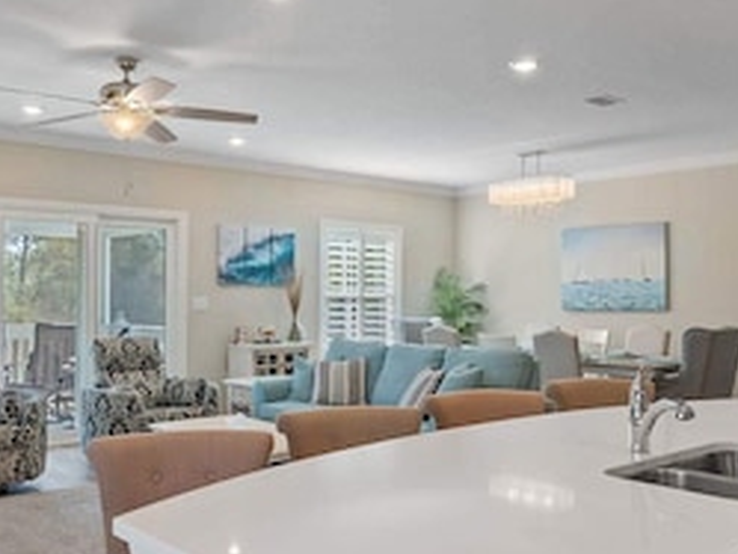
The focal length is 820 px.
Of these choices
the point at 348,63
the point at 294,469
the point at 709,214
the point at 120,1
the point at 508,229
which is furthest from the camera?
the point at 508,229

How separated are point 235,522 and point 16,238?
5.70 m

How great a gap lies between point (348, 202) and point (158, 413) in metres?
3.76

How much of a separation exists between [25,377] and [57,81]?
107 inches

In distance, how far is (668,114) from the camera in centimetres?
616

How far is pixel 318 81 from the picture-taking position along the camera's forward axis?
514 cm

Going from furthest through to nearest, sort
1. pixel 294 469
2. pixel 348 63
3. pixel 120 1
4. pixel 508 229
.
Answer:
1. pixel 508 229
2. pixel 348 63
3. pixel 120 1
4. pixel 294 469

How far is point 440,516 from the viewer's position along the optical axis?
1607 millimetres

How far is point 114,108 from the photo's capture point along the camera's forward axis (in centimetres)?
454

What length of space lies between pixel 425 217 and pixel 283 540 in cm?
855

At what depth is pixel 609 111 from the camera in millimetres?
6042

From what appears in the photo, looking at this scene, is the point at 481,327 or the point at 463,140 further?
the point at 481,327

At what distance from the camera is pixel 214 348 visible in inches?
306

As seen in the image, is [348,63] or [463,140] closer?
[348,63]

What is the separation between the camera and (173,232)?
748 cm

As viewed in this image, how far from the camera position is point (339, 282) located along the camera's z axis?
8.93 metres

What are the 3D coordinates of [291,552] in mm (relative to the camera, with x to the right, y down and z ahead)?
(-134, 464, 1361)

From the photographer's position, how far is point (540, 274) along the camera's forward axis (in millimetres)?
9263

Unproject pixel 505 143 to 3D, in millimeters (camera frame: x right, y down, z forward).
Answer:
(1169, -1164, 7297)

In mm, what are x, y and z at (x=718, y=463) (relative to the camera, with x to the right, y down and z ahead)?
(1004, 543, 2427)

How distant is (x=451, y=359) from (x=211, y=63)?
8.88 feet

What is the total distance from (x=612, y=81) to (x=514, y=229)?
14.2 ft

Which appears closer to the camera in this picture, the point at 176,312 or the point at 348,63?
the point at 348,63
